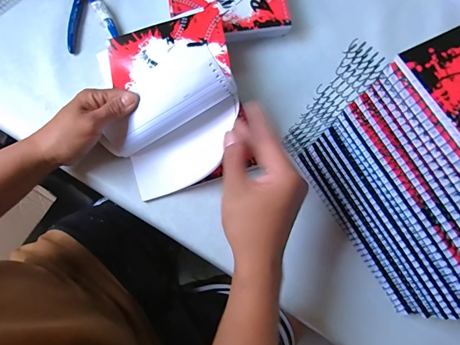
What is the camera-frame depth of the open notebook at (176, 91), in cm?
35.7
